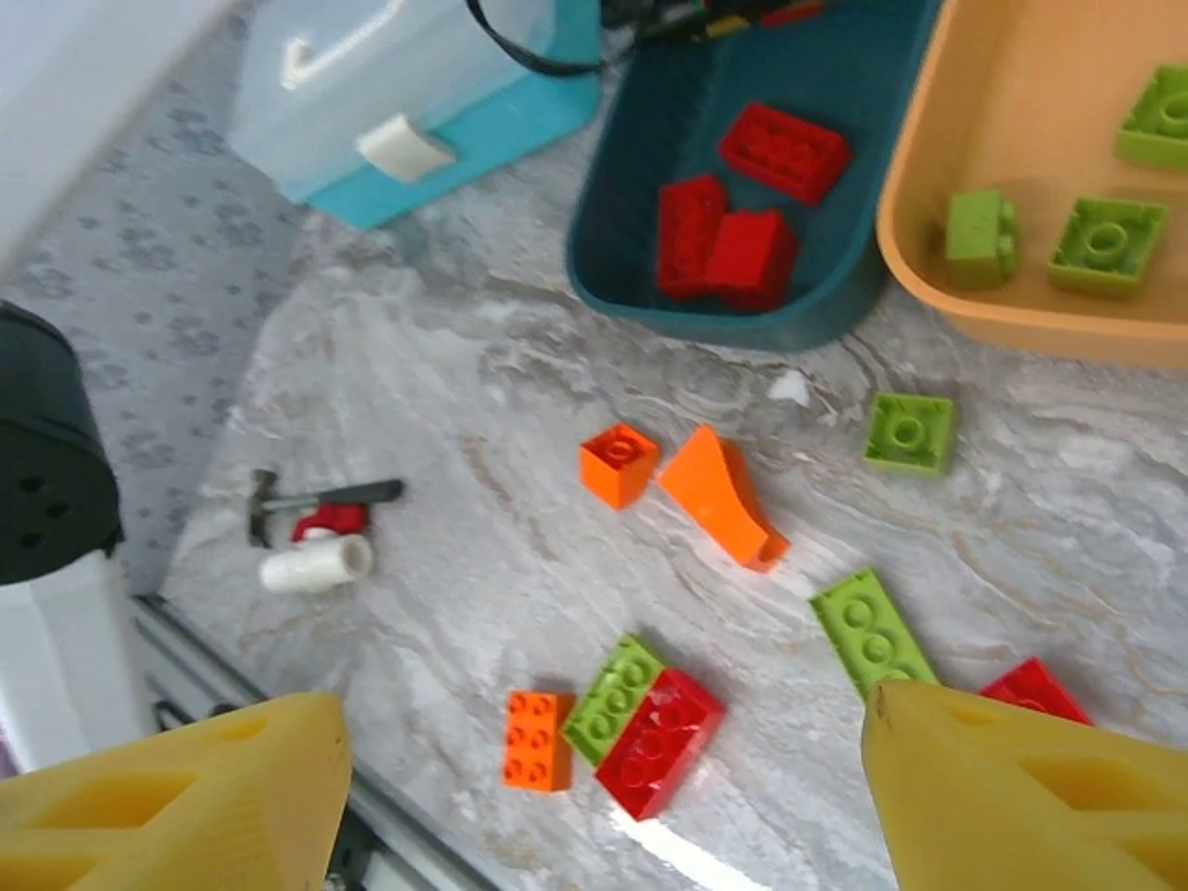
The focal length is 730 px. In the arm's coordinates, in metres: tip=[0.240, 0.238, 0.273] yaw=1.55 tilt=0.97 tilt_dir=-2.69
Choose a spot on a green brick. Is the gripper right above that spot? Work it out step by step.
Green brick: pixel (877, 648)
Where the gripper would land: (956, 725)
Error right in the picture ≈ -0.025 m
Error up in the picture ≈ 0.031 m
Picture right, in the arm's axes = (cos(yaw), sin(yaw)) = (cos(1.55), sin(1.55)) = (0.021, 1.000)
Picture up, in the arm's axes = (-sin(yaw), cos(yaw)) = (-1.000, 0.021)
Move = error right * picture right + error up * picture up = -0.025 * (0.021, 1.000) + 0.031 * (-1.000, 0.021) = (-0.032, -0.024) m
New position = tip + move = (0.240, 0.238) + (-0.032, -0.024) = (0.208, 0.214) m
Distance to move = sqrt((-0.032)^2 + (-0.024)^2) = 0.040 m
Lined up (within 0.02 m)? 0.040 >= 0.02, so no
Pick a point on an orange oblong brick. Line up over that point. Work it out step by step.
Orange oblong brick: pixel (708, 481)
Where the gripper would land: (956, 725)
Error right in the picture ≈ -0.083 m
Error up in the picture ≈ 0.111 m
Picture right, in the arm's axes = (cos(yaw), sin(yaw)) = (cos(1.55), sin(1.55)) = (0.021, 1.000)
Picture up, in the arm's axes = (-sin(yaw), cos(yaw)) = (-1.000, 0.021)
Move = error right * picture right + error up * picture up = -0.083 * (0.021, 1.000) + 0.111 * (-1.000, 0.021) = (-0.113, -0.081) m
New position = tip + move = (0.240, 0.238) + (-0.113, -0.081) = (0.127, 0.157) m
Distance to move = sqrt((-0.113)^2 + (-0.081)^2) = 0.139 m
Already lined up (within 0.02 m)? 0.139 >= 0.02, so no
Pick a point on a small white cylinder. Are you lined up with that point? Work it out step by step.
Small white cylinder: pixel (320, 565)
Where the gripper would land: (956, 725)
Error right in the picture ≈ -0.369 m
Error up in the picture ≈ 0.111 m
Picture right, in the arm's axes = (cos(yaw), sin(yaw)) = (cos(1.55), sin(1.55)) = (0.021, 1.000)
Picture up, in the arm's axes = (-sin(yaw), cos(yaw)) = (-1.000, 0.021)
Move = error right * picture right + error up * picture up = -0.369 * (0.021, 1.000) + 0.111 * (-1.000, 0.021) = (-0.119, -0.367) m
New position = tip + move = (0.240, 0.238) + (-0.119, -0.367) = (0.121, -0.129) m
Distance to move = sqrt((-0.119)^2 + (-0.367)^2) = 0.386 m
Lined up (within 0.02 m)? 0.386 >= 0.02, so no
